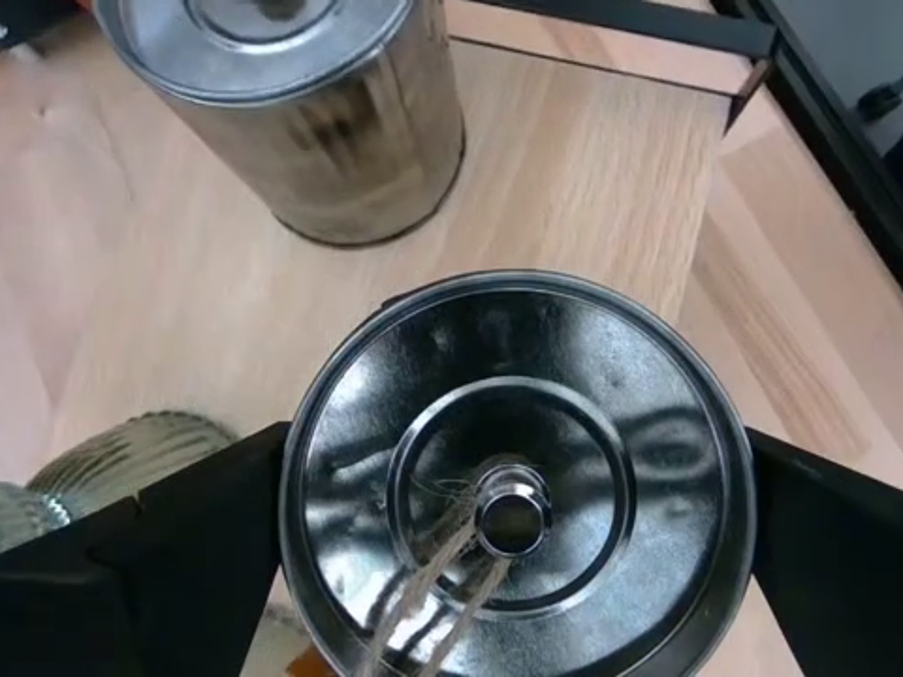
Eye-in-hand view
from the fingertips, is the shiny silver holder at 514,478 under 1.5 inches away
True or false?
true
